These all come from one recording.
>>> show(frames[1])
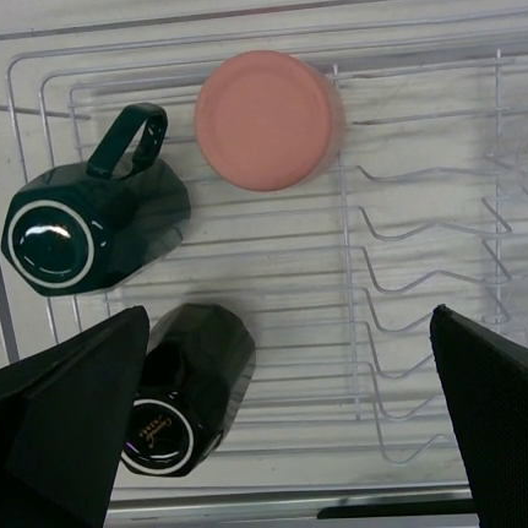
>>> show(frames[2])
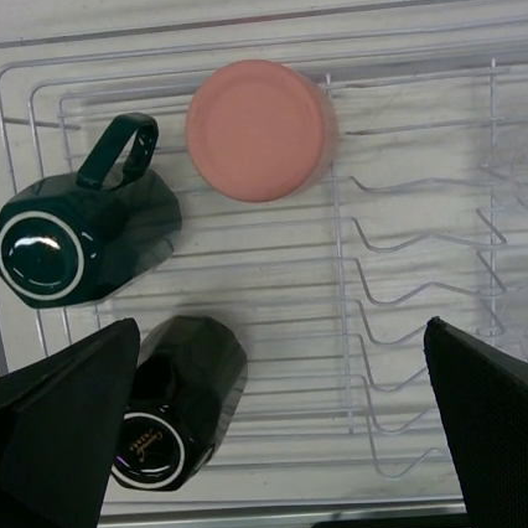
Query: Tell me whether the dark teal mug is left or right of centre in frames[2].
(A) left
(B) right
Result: A
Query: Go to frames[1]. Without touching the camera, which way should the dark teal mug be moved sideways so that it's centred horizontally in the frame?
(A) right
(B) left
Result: A
